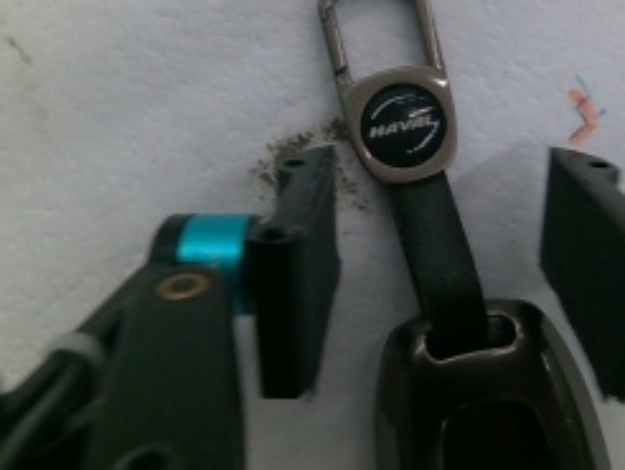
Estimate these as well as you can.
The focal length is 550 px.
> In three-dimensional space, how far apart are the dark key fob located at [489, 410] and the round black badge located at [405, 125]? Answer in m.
The distance is about 0.052 m.
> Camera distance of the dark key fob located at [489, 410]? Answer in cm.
Roughly 9.2 cm from the viewpoint.
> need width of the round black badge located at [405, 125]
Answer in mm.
Approximately 16 mm.
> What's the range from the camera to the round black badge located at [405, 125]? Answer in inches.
The round black badge located at [405, 125] sits about 4.1 in away.
